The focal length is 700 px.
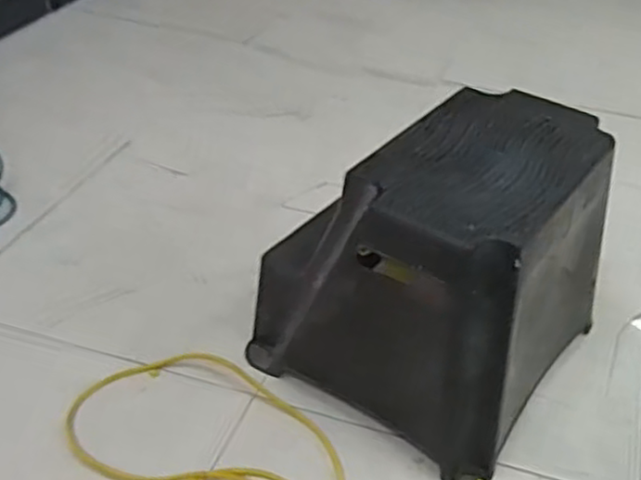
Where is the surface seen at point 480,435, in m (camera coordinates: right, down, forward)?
(0.219, 0.268, 0.927)

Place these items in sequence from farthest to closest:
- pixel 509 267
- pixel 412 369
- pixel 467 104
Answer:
pixel 467 104
pixel 412 369
pixel 509 267

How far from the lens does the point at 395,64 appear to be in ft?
6.711

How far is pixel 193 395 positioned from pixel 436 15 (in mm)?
1695

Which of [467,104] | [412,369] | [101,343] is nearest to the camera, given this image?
[412,369]

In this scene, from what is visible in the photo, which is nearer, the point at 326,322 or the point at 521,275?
the point at 521,275

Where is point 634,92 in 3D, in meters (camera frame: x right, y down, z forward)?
(0.916, -0.433, 1.983)

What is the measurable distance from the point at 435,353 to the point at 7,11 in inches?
68.99

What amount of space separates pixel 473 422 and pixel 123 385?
53.3 centimetres

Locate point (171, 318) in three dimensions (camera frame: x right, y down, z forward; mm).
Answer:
(-262, 142, 1283)

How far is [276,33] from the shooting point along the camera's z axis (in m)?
2.141

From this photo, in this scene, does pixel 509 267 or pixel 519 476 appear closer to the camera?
pixel 509 267

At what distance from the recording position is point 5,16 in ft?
6.851

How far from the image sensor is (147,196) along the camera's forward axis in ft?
5.101

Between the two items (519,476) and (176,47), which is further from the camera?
(176,47)

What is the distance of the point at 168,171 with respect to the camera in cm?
161.5

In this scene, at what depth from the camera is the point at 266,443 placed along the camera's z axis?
40.96 inches

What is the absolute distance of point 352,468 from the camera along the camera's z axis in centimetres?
99.3

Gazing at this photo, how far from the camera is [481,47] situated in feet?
7.146

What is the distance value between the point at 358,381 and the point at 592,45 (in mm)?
1735

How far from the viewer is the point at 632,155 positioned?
62.08 inches

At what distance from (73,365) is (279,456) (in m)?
0.336

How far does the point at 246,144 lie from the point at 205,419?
0.795 metres
